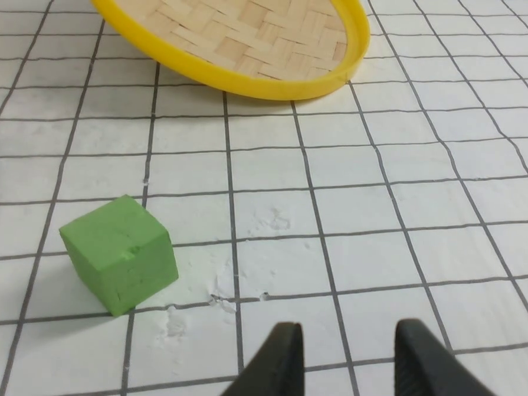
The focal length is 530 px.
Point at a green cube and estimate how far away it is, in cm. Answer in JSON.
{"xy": [118, 255], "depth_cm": 22.8}
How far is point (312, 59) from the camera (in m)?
0.413
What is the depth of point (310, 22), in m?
0.444
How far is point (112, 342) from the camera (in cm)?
23.6
